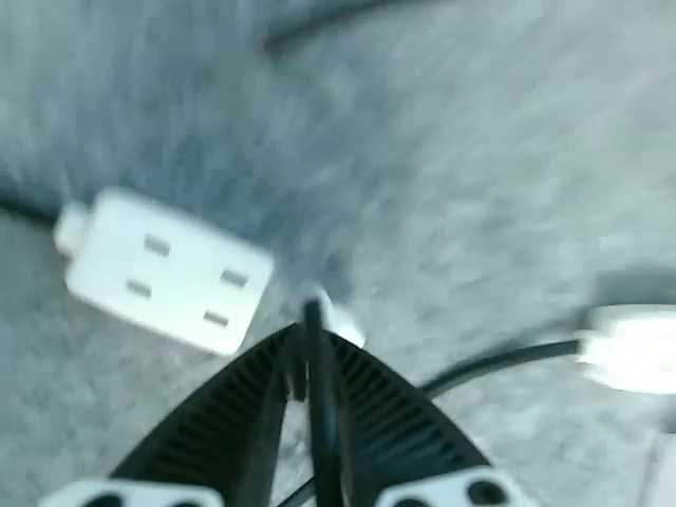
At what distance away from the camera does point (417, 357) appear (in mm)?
162

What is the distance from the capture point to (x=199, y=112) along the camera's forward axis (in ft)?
0.461

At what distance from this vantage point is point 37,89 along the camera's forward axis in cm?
13.3

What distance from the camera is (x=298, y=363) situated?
0.117 meters

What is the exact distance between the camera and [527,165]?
16.1 cm

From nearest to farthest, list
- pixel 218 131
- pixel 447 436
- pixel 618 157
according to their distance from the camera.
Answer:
pixel 447 436
pixel 218 131
pixel 618 157

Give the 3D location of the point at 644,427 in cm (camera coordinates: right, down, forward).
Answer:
(11.5, 6.7, 18.6)

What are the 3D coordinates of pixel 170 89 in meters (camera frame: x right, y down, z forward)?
(-0.052, -0.048, 0.138)

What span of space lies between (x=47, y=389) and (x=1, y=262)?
0.129ft

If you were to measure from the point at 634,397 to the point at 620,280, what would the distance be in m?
0.047

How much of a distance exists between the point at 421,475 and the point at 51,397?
0.118 metres

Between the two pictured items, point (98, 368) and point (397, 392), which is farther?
point (98, 368)

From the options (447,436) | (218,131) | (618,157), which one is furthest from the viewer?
(618,157)

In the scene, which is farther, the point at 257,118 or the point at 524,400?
the point at 524,400

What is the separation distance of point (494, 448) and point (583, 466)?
39 millimetres

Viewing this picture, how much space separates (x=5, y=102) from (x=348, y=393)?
123 millimetres

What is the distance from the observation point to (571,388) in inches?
6.94

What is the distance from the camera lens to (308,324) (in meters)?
0.127

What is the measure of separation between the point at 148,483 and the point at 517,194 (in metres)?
0.135

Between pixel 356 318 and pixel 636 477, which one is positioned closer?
pixel 356 318

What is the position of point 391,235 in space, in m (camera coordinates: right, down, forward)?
(0.013, -0.006, 0.155)

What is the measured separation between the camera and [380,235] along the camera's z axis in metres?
0.154

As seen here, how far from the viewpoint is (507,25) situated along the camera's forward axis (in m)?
0.152
